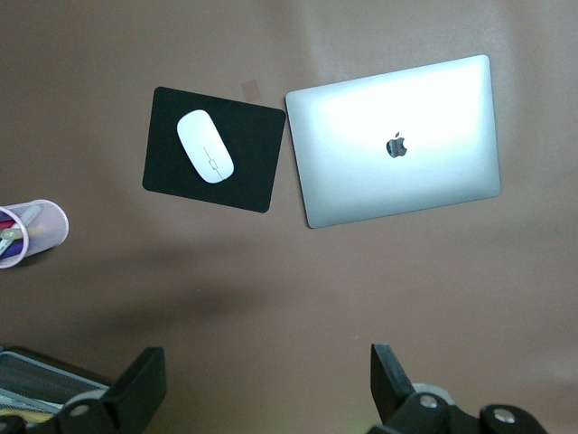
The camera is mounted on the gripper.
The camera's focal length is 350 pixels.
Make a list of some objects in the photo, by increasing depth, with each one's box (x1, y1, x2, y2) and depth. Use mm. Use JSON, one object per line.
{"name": "marker pen", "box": [0, 241, 23, 259], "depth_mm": 501}
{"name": "white computer mouse", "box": [177, 109, 234, 184], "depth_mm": 523}
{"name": "silver laptop", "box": [286, 55, 500, 228], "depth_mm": 525}
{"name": "black mouse pad", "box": [143, 87, 285, 212], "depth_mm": 539}
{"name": "white pen holder", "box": [0, 200, 69, 269], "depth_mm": 542}

